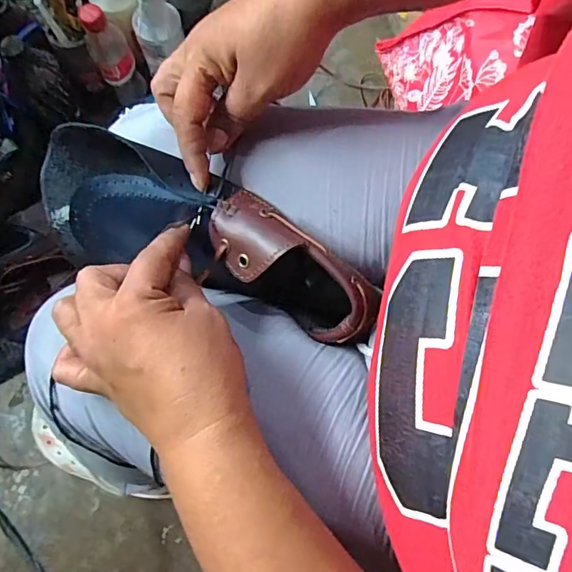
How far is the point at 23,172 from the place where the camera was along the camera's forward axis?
28.99 inches

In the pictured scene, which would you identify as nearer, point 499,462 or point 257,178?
point 499,462

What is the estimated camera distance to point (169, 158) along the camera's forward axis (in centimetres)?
30.8

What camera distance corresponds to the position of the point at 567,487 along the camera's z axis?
0.410 ft

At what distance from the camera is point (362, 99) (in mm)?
810

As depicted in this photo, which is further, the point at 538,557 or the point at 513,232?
the point at 513,232

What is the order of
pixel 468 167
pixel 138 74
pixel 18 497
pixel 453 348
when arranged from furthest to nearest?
pixel 138 74 > pixel 18 497 > pixel 468 167 > pixel 453 348

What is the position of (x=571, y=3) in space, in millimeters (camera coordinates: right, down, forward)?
(192, -190, 329)

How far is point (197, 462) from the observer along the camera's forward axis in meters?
0.229

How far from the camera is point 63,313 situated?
0.270 m

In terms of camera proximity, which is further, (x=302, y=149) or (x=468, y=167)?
(x=302, y=149)

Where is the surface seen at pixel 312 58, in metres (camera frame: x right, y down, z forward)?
(0.015, -0.129, 0.276)

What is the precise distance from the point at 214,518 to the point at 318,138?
234mm

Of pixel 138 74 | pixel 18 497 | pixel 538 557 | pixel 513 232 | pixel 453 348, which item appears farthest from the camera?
pixel 138 74

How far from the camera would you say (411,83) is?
53.9 cm

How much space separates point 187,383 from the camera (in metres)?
0.236

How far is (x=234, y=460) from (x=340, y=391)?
9.2 cm

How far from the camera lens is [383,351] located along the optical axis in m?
0.230

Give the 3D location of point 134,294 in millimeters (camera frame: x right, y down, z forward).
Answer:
(-76, 4, 246)

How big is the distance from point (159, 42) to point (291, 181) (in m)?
0.502

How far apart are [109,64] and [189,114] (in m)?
0.489

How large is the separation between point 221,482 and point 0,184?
683 millimetres

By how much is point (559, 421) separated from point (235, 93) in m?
0.234
